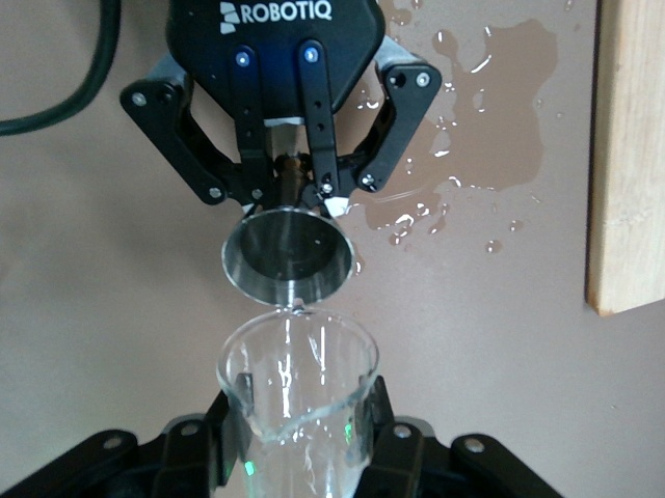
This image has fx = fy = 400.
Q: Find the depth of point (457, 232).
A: I'd say 29.7 centimetres.
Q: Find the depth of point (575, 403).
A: I'd say 41.4 centimetres.
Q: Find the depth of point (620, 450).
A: I'd say 46.9 centimetres.
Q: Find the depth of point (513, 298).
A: I'd say 33.4 centimetres.
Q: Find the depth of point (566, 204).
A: I'd say 29.6 centimetres.
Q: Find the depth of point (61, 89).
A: I'd say 22.1 centimetres.
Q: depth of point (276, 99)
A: The depth is 15.2 centimetres.
